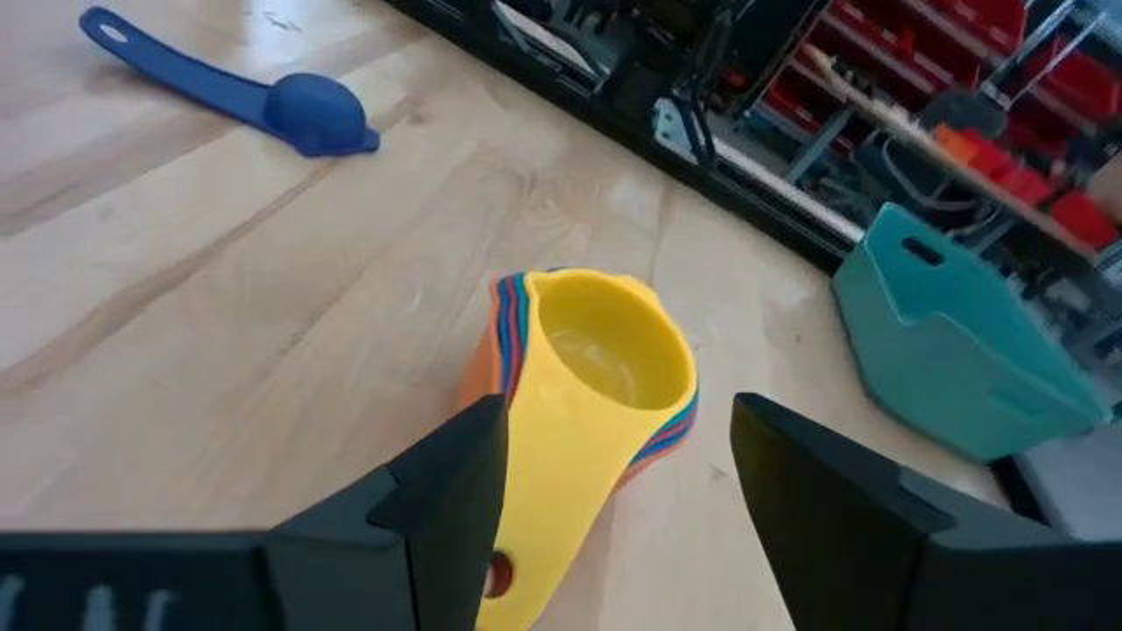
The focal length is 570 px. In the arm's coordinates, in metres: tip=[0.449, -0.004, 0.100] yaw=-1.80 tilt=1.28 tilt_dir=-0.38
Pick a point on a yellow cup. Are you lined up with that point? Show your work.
Yellow cup: pixel (579, 426)
Going straight down, the gripper lands at: (523, 524)
Gap right in the picture ≈ 0.013 m
Gap up in the picture ≈ 0.031 m
Picture right, in the arm's axes = (cos(yaw), sin(yaw)) = (cos(-1.80), sin(-1.80)) = (-0.227, -0.974)
Picture up, in the arm's axes = (-sin(yaw), cos(yaw)) = (0.974, -0.227)
Move = gap right × picture right + gap up × picture up = 0.013 × (-0.227, -0.974) + 0.031 × (0.974, -0.227) = (0.027, -0.020) m
Target = tip + move = (0.449, -0.004) + (0.027, -0.020) = (0.476, -0.024) m
Distance to move = √(0.027² + (-0.020)²) = 0.034 m
Lined up (within 0.02 m)? 0.034 ≥ 0.02, so no
